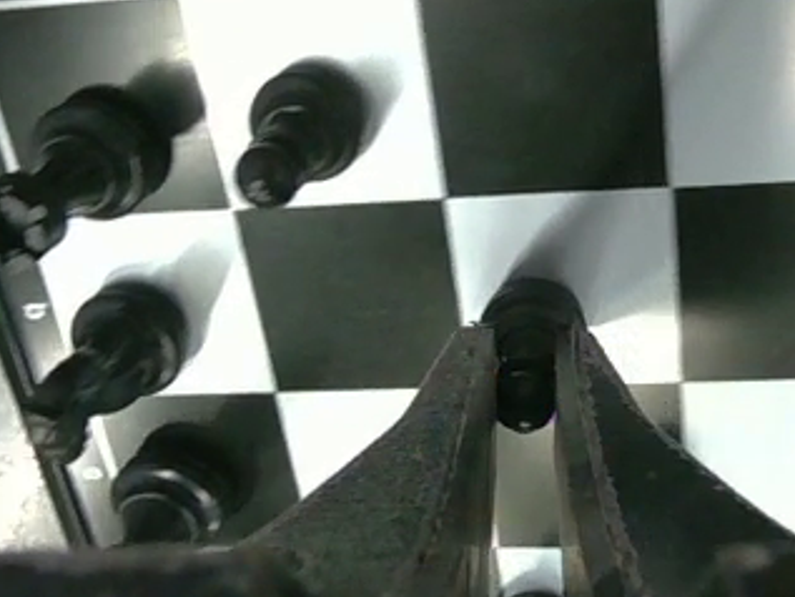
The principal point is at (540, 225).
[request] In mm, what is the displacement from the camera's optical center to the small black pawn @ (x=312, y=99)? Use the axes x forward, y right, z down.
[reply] [142, -30, -17]
